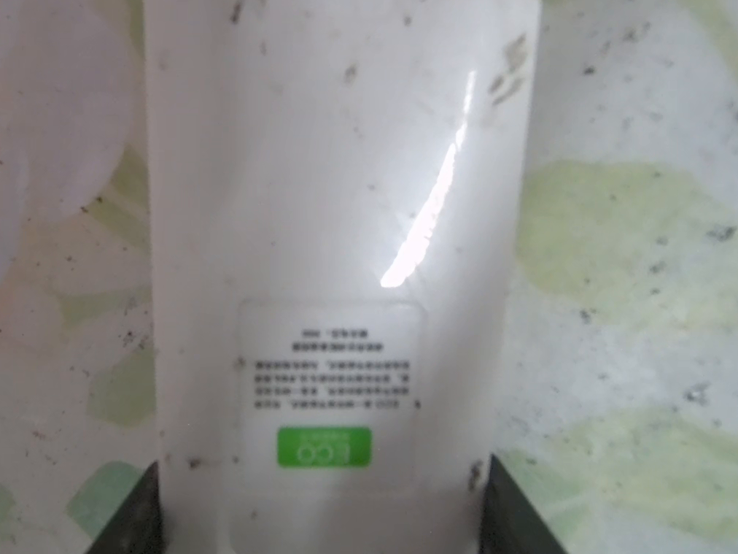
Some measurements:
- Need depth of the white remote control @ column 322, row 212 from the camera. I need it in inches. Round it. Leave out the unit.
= 3
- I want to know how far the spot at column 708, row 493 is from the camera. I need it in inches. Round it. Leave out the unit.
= 4
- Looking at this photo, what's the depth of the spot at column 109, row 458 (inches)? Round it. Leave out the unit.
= 5
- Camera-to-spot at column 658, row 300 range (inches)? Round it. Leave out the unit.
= 4
